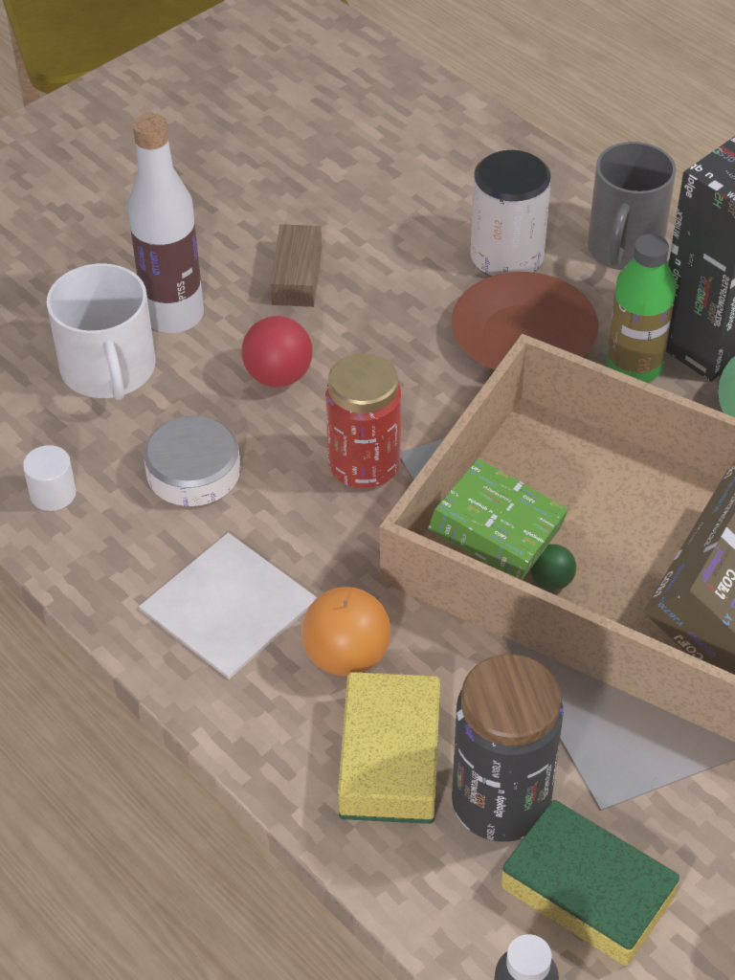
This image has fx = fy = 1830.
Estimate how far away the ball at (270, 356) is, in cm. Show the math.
True span ≈ 6.5 cm
Endpoints: (251, 376), (301, 326)
Apparent span = √((301 - 251)² + (376 - 326)²) = 71 px
Depth = focal length × true span / apparent span = 1830 × 6.5 / 71 = 167.5 cm
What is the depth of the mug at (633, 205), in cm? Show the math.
True span ≈ 7.4 cm
Endpoints: (593, 200), (669, 211)
Apparent span = √((669 - 593)² + (211 - 200)²) = 77 px
Depth = focal length × true span / apparent span = 1830 × 7.4 / 77 = 175.9 cm
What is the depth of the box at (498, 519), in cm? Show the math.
True span ≈ 9.2 cm
Endpoints: (450, 492), (546, 546)
Apparent span = √((546 - 450)² + (546 - 492)²) = 110 px
Depth = focal length × true span / apparent span = 1830 × 9.2 / 110 = 153.1 cm
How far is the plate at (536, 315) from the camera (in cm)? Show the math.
True span ≈ 13.7 cm
Endpoints: (453, 328), (592, 308)
Apparent span = √((592 - 453)² + (328 - 308)²) = 140 px
Depth = focal length × true span / apparent span = 1830 × 13.7 / 140 = 179.1 cm
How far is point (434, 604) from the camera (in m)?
1.555
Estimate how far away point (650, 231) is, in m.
1.787
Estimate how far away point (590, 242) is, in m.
1.832
